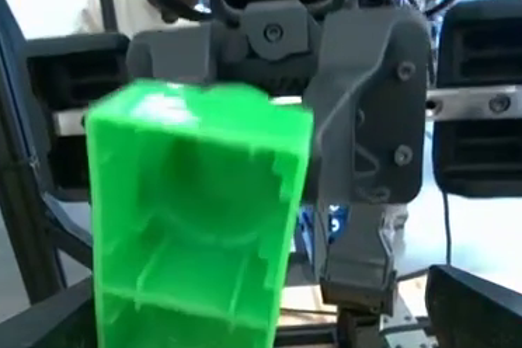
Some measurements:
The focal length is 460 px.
Work out how far left or right the green brick is from the claw.
-> 0.8 inches to the left
As the gripper's camera sees it, which way, up or down, to aim at the green brick?
A. up
B. down
-> A
I want to know how far the green brick is from the camera.
A. 3.4 inches
B. 5.9 inches
-> A
